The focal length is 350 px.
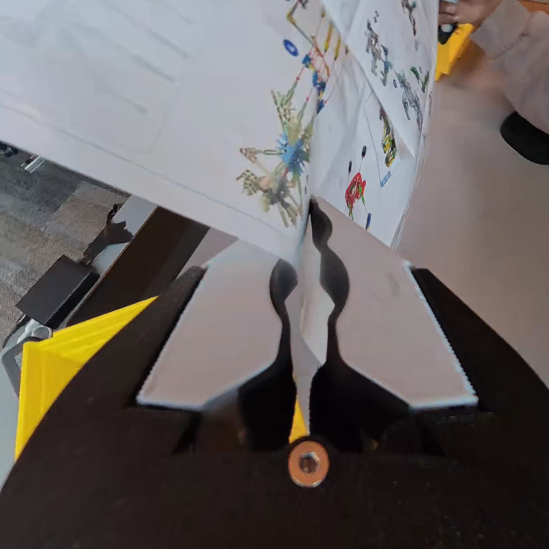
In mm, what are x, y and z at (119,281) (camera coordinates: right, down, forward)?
(-249, 6, 619)

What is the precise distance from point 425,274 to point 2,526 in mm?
93

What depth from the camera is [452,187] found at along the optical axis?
570 mm

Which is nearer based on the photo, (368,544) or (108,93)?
(368,544)

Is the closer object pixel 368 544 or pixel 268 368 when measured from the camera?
pixel 368 544

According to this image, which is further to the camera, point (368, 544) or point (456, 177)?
point (456, 177)

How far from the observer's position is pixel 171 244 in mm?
630

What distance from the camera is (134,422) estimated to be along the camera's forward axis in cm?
6.7

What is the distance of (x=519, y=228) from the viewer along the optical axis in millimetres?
520

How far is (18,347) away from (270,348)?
57.5 cm

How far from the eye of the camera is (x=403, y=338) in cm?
7.6

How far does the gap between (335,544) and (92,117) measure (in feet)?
0.295

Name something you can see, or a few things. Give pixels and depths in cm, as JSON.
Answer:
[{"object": "large white instruction sheet", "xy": [113, 9], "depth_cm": 8.5}, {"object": "grey table", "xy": [488, 191], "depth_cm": 55.5}]

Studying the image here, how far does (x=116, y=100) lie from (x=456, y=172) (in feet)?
2.062

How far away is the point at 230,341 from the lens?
0.260ft

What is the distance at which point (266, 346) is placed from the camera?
0.253ft

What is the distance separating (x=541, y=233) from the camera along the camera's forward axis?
1.674ft

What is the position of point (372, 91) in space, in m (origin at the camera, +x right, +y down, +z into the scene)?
(0.056, -0.105, 0.187)
